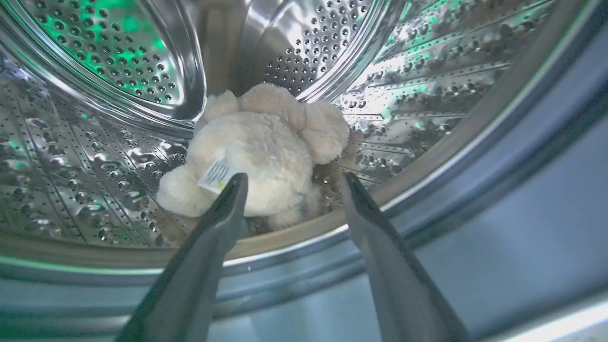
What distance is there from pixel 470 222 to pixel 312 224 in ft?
0.341

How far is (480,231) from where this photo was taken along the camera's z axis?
121 millimetres

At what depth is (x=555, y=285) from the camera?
0.093 m

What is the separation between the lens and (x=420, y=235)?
0.142 meters

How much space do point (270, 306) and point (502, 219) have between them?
5.52 inches

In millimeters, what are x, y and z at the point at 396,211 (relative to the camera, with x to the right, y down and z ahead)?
(63, 31, 153)

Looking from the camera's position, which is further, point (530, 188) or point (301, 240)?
point (301, 240)

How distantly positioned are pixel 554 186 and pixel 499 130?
0.122 ft

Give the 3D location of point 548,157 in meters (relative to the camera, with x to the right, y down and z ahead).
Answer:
(0.121, -0.004, 0.107)

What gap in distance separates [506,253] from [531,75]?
91 mm

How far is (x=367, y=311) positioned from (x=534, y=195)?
0.344ft

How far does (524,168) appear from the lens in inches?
4.48

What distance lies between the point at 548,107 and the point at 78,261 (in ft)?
0.850

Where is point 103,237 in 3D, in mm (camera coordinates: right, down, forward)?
(-127, 46, 146)

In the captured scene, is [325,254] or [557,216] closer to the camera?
[557,216]

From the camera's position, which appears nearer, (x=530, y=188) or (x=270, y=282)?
(x=530, y=188)

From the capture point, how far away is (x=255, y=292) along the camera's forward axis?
0.496 ft

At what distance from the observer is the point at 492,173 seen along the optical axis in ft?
0.407

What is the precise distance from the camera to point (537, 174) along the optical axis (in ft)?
0.359

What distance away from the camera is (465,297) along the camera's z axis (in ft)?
0.376

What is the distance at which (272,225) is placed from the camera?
0.195m
